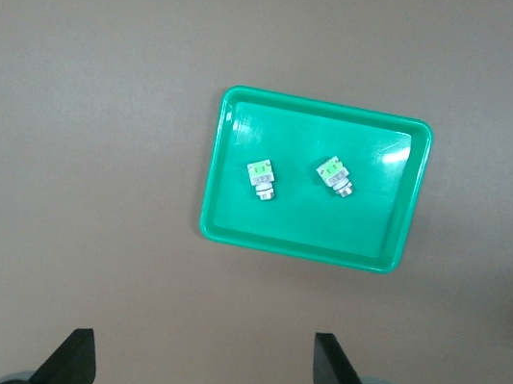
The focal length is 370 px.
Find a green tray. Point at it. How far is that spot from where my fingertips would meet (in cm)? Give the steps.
Where the fingertips would meet: at (204, 354), depth ≈ 16.4 cm
Green tray: at (358, 229), depth ≈ 63.2 cm
Ahead = object depth − fingertip depth = 63.2 − 16.4 = 46.8 cm
Right of the fingertips ≈ 23.1 cm
Down from the fingertips ≈ -3.6 cm
Straight-line distance = √(ahead² + right² + down²) = √(46.8² + 23.1² + (-3.6)²) = 52.3 cm
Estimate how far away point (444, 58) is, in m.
0.58
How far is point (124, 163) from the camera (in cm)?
63.2
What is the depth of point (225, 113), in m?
0.59
